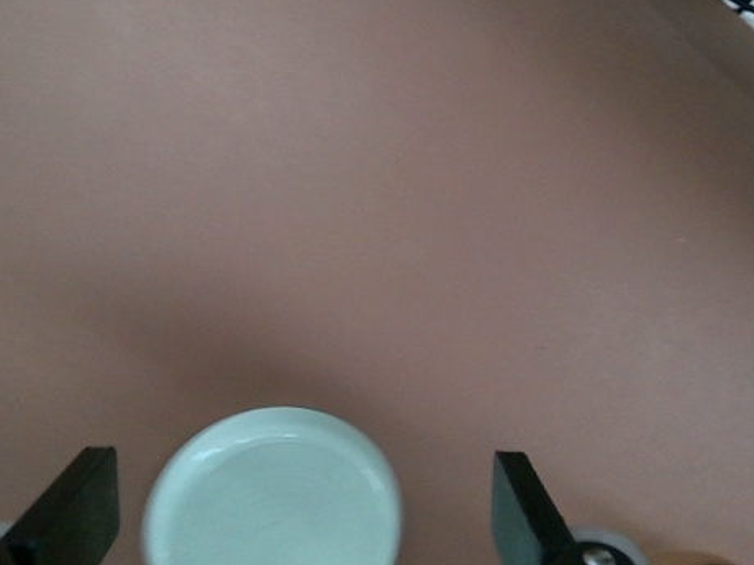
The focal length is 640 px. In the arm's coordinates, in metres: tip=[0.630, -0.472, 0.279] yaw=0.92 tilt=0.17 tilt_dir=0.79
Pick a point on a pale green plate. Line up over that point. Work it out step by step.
Pale green plate: pixel (272, 511)
Where the gripper would land: (263, 269)
Gap right in the image ~ -0.001 m
Gap up in the image ~ -0.168 m
Image right, in the arm's axes = (cos(yaw), sin(yaw)) = (cos(0.92), sin(0.92)) = (0.606, 0.796)
Image up, in the arm's axes = (-sin(yaw), cos(yaw)) = (-0.796, 0.606)
Move = gap right * image right + gap up * image up = -0.001 * (0.606, 0.796) + (-0.168) * (-0.796, 0.606) = (0.133, -0.103) m
New position = tip + move = (0.630, -0.472) + (0.133, -0.103) = (0.763, -0.575) m
Length of the move = sqrt(0.133**2 + (-0.103)**2) = 0.168 m
Lined up before the move (within 0.02 m)? 0.168 >= 0.02, so no
